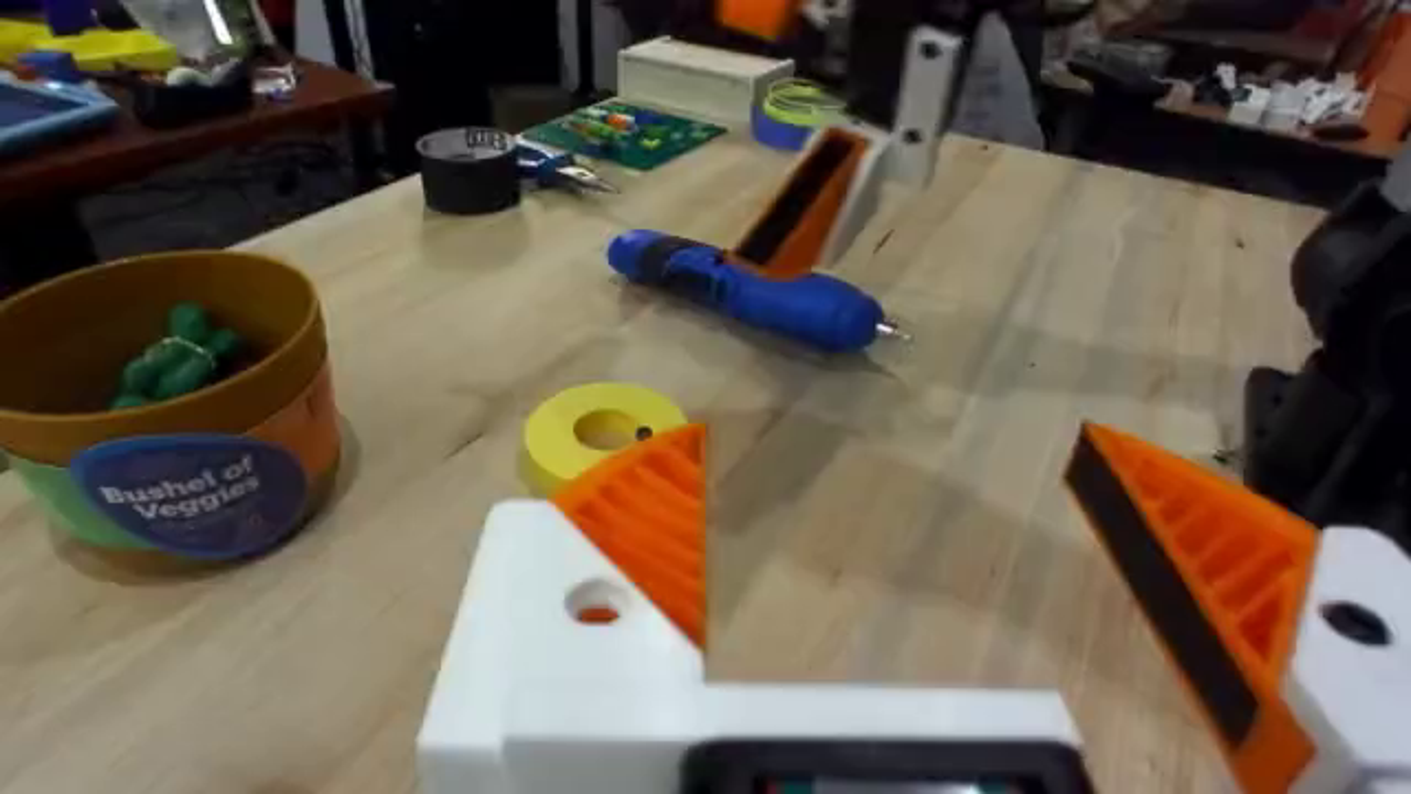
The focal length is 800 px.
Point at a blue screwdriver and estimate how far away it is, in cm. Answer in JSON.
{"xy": [810, 307], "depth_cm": 51.6}
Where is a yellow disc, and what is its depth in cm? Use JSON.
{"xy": [596, 417], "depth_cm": 44.8}
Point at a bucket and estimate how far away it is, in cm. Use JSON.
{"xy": [188, 475], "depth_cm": 31.9}
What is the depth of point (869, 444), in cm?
45.7
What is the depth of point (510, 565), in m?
0.132
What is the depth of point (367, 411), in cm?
46.2
